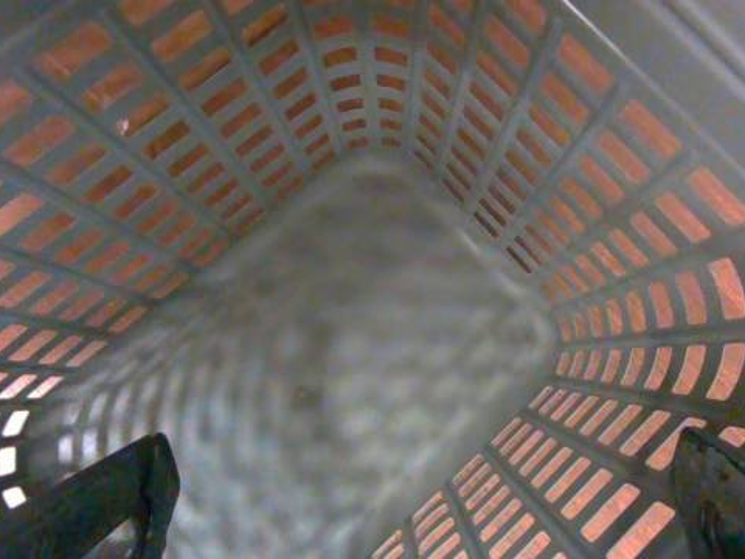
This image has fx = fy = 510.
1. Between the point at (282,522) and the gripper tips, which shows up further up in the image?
the gripper tips
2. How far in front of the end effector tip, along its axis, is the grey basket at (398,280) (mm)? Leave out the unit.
280
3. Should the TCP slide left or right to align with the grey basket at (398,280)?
left
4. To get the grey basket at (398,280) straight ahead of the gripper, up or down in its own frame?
down
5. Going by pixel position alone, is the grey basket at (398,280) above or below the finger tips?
above
